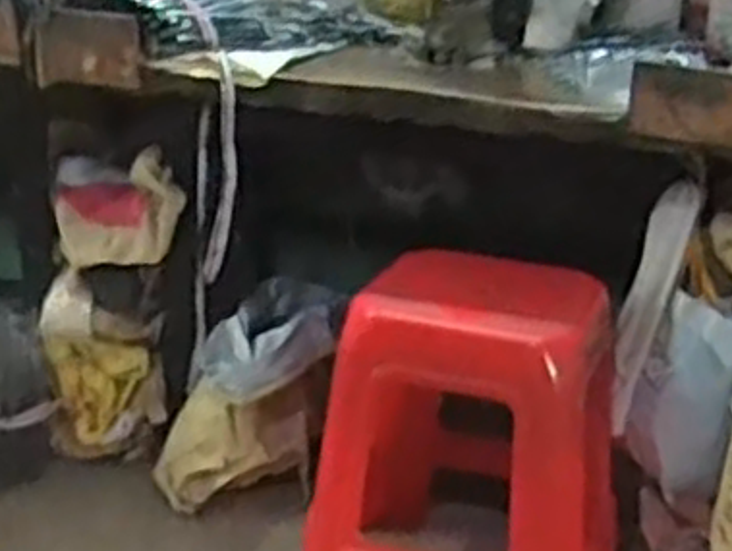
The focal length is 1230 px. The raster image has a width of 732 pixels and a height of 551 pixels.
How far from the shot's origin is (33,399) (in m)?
2.081

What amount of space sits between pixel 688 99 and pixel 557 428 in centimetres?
45.3

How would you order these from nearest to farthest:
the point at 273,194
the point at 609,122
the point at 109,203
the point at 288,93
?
the point at 609,122 < the point at 288,93 < the point at 109,203 < the point at 273,194

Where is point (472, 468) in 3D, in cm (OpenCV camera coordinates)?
(16.7, 30.3, 193.5)

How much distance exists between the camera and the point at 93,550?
1919 millimetres

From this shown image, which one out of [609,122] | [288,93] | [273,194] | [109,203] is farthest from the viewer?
[273,194]

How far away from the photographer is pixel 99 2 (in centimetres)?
182.8

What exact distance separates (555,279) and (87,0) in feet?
2.636

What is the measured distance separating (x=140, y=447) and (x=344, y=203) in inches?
23.19

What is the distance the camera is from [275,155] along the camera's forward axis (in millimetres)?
2370

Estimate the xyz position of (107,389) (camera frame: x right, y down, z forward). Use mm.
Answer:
(-437, 193, 2106)

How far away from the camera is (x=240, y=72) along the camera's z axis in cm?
173.7

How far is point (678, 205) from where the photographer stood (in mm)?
1778

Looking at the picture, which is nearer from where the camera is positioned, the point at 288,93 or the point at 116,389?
the point at 288,93

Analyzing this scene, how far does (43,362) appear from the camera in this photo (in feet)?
7.000

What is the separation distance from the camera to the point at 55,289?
2106mm

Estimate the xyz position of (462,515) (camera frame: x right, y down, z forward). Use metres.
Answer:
(0.155, 0.384, 1.978)

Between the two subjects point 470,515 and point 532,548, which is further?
point 470,515

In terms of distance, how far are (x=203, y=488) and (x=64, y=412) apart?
0.960 ft

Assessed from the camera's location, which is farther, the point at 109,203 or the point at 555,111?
the point at 109,203

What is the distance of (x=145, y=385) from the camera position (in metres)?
2.141

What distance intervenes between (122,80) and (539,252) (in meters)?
0.694

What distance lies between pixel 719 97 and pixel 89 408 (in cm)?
116.0
